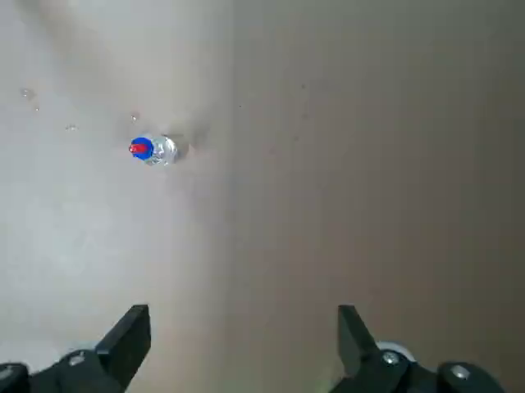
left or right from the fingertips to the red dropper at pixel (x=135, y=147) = left
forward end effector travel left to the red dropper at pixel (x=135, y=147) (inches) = 13.9
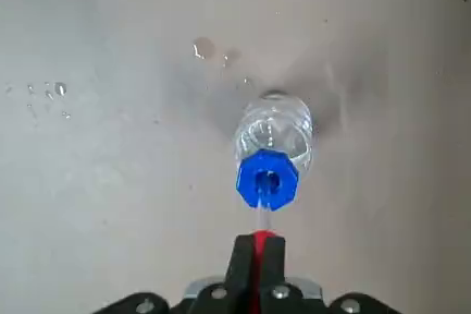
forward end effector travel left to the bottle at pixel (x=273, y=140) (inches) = 4.3
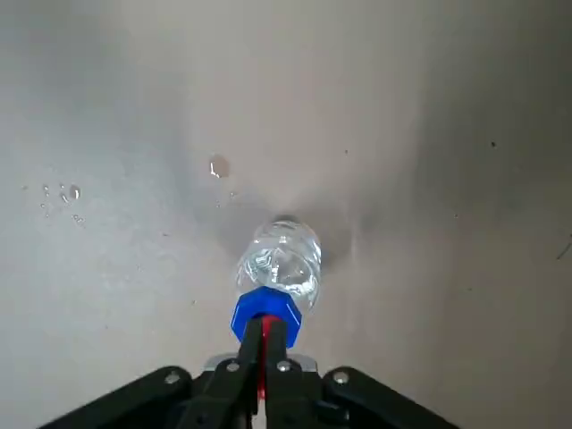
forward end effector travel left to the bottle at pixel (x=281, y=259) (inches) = 2.2
